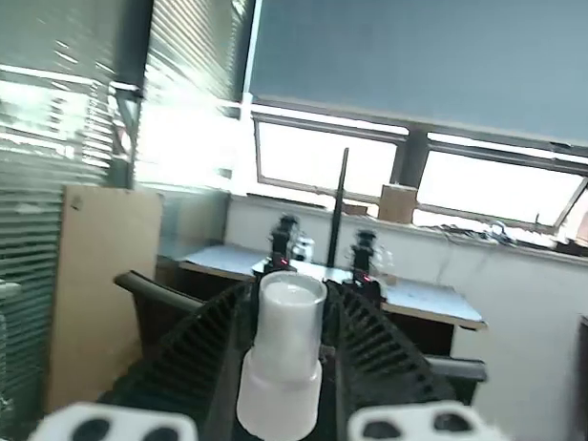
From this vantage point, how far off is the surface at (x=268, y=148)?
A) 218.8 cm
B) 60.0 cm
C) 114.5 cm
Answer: A
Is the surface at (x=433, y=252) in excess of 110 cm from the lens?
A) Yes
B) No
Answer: A
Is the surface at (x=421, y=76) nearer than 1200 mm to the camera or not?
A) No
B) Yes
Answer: A
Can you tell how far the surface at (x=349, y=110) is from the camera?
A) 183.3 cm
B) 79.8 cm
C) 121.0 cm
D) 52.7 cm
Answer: A
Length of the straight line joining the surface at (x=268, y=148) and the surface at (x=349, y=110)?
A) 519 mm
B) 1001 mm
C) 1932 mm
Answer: A
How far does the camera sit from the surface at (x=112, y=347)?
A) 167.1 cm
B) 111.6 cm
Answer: B
